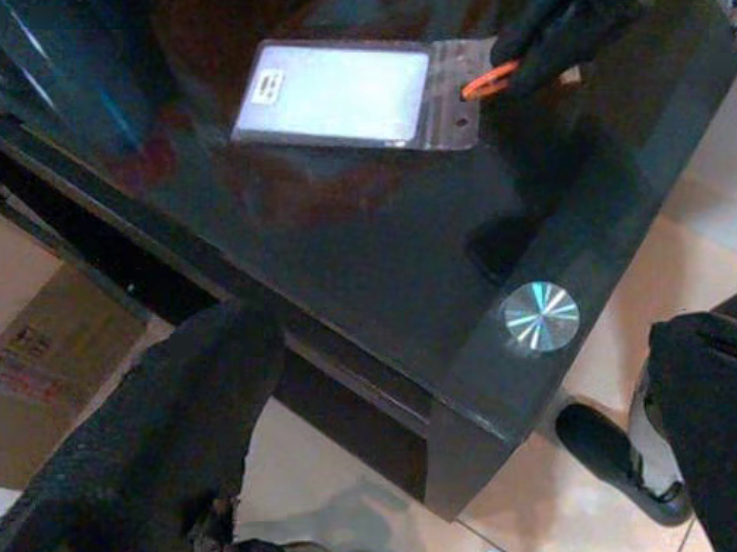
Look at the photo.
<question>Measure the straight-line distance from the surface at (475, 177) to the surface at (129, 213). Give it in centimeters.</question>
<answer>It comes to 15.7 cm.</answer>
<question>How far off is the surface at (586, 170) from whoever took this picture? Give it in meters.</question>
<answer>I'd say 0.247 m.</answer>
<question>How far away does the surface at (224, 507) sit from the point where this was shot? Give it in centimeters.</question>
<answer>Estimated at 8.0 cm.</answer>
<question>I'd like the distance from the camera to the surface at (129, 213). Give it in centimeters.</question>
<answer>Close to 27.7 cm.</answer>
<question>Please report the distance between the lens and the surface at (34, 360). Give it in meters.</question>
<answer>Depth: 0.721 m.</answer>
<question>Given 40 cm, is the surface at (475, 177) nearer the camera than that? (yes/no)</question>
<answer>Yes</answer>
